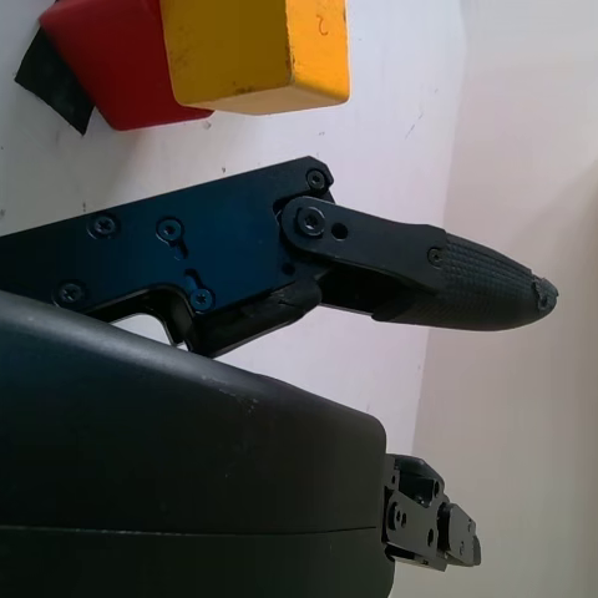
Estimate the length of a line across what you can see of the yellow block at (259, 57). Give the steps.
Physical size ~ 6.1 cm
Opposite edges: (168, 57), (346, 57)
Apparent size = 346 - 168 = 178 px
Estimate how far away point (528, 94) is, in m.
0.679
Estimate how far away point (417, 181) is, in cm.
56.6
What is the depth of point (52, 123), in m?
0.175
